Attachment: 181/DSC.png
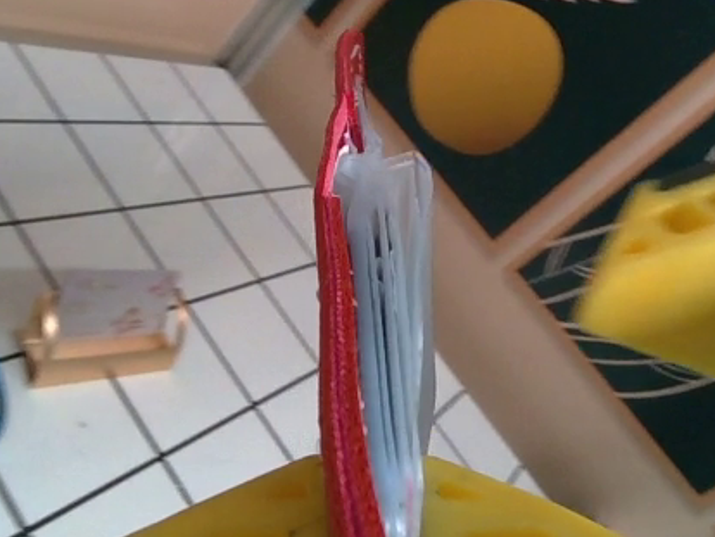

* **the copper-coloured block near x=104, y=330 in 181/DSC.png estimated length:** 11.3 centimetres
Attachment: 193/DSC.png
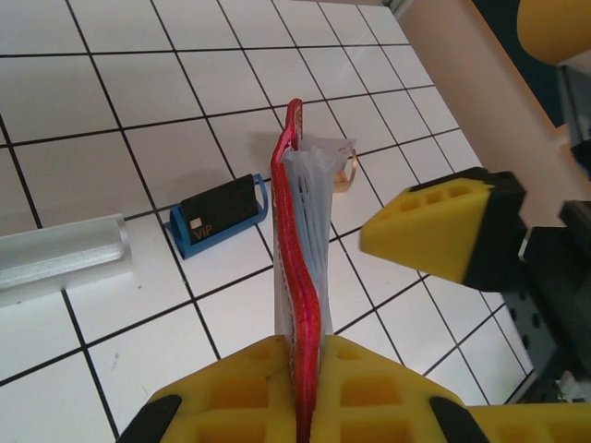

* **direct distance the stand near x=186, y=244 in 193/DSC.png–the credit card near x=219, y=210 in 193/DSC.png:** 4.8 centimetres
